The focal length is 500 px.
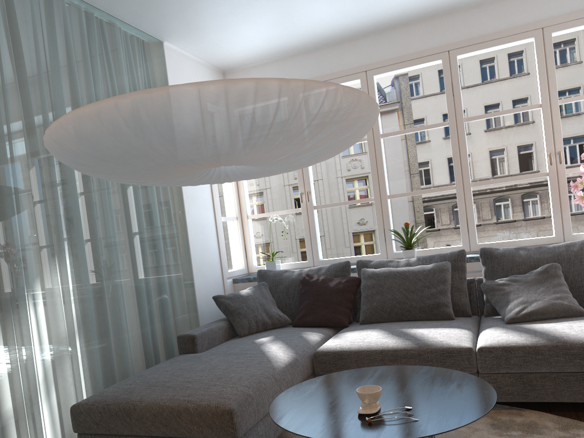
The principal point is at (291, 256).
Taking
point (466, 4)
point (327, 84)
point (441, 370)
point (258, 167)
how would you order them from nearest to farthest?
point (327, 84) → point (441, 370) → point (258, 167) → point (466, 4)

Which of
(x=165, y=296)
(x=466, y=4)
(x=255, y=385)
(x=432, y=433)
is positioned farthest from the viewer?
(x=466, y=4)

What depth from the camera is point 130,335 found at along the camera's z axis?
3.33m

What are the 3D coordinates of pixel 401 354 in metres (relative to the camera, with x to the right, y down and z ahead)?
(0.63, 0.56, 2.91)

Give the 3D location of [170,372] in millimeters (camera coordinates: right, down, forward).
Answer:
(-691, 657, 2861)

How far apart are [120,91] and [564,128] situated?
55.7m

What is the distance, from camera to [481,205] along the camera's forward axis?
55.3 metres

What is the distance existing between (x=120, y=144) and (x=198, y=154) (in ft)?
0.92

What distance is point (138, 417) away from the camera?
2.40 m

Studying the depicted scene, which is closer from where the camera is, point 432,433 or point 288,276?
point 432,433

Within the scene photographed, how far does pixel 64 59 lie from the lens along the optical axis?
3039 mm

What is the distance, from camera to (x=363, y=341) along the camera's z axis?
311 centimetres

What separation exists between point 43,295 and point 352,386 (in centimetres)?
176

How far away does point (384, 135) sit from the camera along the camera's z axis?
4.36m

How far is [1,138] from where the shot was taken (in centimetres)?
259

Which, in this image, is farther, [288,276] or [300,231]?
[300,231]

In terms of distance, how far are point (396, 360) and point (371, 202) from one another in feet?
193

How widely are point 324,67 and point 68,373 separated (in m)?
3.27

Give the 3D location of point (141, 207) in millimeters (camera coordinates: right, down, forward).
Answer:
(-1062, -347, 3565)

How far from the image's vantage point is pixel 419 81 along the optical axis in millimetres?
57486

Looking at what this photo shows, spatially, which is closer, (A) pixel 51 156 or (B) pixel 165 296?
(A) pixel 51 156

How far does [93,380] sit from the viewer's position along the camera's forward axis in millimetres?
3002

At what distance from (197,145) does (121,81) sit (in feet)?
6.75
